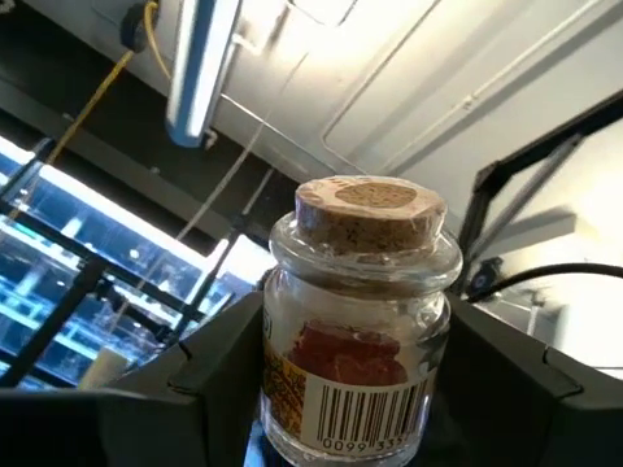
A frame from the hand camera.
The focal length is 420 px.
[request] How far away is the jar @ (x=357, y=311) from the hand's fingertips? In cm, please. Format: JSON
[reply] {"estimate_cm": 3.2}
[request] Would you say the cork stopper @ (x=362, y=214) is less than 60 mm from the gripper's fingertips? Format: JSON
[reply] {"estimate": true}
